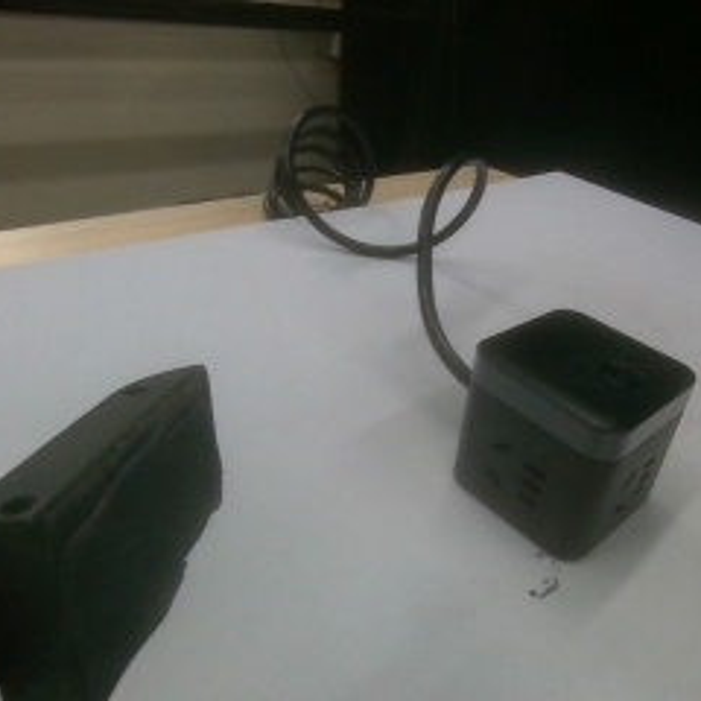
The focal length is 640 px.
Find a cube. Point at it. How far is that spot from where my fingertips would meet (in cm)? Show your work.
Where the fingertips would meet: pixel (495, 392), depth ≈ 11.4 cm
Cube: pixel (571, 430), depth ≈ 18.8 cm
Ahead = object depth - fingertip depth = 18.8 - 11.4 = 7.4 cm
Right of the fingertips ≈ 2.9 cm
Down from the fingertips ≈ 1.6 cm
Straight-line distance = √(ahead² + right² + down²) = √(7.4² + 2.9² + 1.6²) = 8.1 cm
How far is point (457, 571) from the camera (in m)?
0.202
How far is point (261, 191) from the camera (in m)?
1.735
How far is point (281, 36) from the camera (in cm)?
156.7
